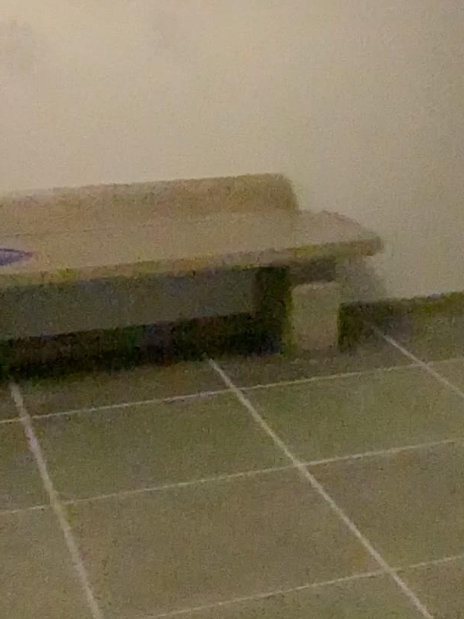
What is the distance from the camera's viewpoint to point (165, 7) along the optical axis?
4.35 m

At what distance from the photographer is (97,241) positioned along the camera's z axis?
4191mm

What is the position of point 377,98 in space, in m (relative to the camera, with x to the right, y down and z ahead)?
(0.55, -0.80, 4.65)

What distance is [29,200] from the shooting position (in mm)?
4391

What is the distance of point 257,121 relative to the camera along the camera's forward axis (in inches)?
179

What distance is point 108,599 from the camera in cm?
280

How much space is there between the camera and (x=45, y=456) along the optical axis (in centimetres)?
365

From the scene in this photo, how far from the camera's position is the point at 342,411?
3.91 m

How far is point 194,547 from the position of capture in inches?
119

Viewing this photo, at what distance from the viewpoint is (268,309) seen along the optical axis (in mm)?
4523
